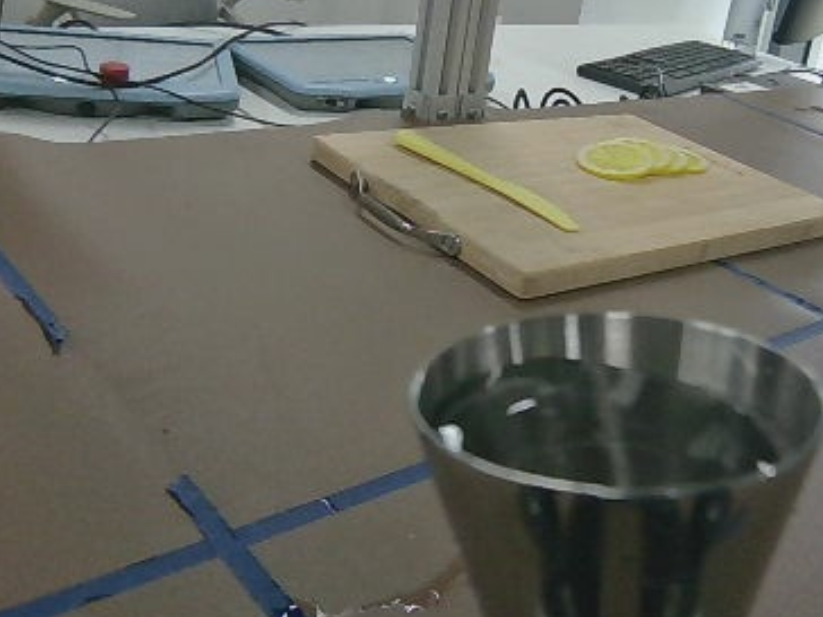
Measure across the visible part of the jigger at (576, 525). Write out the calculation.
True size: about 5.8 cm
Edge pixels: (448, 525), (785, 525)
Apparent size = 785 - 448 = 337 px
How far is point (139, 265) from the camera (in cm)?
55.3
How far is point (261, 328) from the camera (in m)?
0.514
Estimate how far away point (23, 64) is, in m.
1.076
